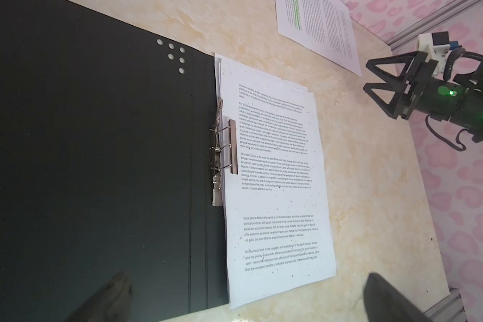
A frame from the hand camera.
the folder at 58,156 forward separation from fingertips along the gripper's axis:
0.137 m.
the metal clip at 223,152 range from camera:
0.314 m.
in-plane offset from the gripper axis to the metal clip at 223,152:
0.026 m to the left, 0.059 m down.
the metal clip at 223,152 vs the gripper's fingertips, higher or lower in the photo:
Higher.
